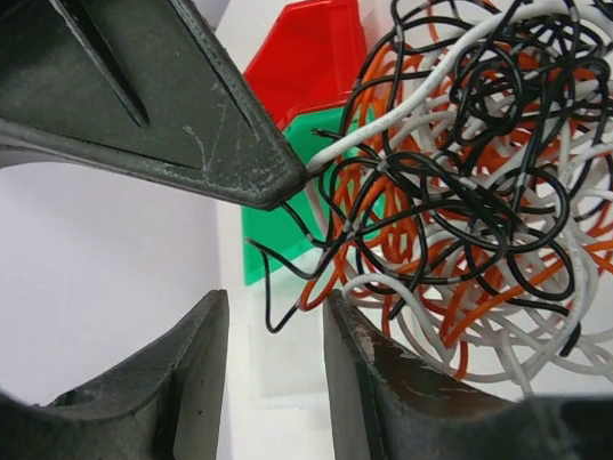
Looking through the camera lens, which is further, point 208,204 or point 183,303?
point 208,204

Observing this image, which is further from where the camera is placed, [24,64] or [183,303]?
[183,303]

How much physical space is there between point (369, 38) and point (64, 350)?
57.2 cm

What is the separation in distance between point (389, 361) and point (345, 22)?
421 millimetres

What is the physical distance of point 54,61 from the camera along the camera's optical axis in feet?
0.352

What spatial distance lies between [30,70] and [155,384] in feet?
0.255

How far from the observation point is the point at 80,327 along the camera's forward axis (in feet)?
2.289

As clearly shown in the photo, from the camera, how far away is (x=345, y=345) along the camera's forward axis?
0.101 meters

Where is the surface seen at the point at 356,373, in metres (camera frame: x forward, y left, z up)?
(0.086, -0.009, -0.025)

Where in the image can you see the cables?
(488,155)

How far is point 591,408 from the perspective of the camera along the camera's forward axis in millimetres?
34

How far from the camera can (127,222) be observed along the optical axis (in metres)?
0.791

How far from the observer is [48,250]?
2.349 feet

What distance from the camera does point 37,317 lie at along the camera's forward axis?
0.675m

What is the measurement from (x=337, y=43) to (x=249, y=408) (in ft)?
1.555

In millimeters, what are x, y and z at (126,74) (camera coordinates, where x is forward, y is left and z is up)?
(105, 39, 34)

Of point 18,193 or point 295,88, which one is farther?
point 18,193

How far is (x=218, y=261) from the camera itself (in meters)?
0.835
